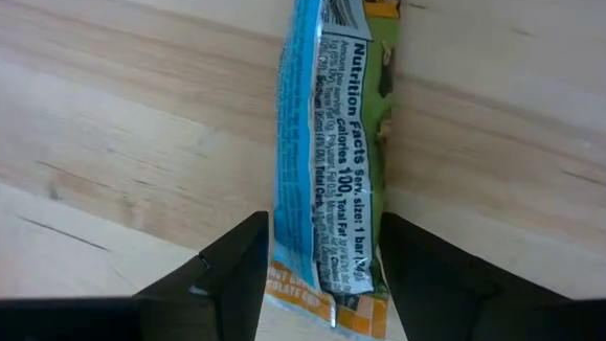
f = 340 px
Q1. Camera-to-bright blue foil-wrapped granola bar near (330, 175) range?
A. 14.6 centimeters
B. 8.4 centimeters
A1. B

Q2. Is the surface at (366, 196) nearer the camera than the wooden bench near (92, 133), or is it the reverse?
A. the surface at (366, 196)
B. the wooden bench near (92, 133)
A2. A

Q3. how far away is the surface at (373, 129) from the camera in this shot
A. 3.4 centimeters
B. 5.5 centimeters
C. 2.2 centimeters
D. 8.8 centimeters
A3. D

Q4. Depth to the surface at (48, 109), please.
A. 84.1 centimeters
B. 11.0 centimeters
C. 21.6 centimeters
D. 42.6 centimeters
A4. B

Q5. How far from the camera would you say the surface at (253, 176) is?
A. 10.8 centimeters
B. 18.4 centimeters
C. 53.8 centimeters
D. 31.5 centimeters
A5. A

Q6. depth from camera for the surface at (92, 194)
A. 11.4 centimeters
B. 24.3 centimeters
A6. A

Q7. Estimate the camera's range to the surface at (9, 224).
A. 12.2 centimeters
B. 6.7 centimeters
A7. A

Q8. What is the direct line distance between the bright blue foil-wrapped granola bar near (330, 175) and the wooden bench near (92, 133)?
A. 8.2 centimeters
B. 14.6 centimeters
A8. A

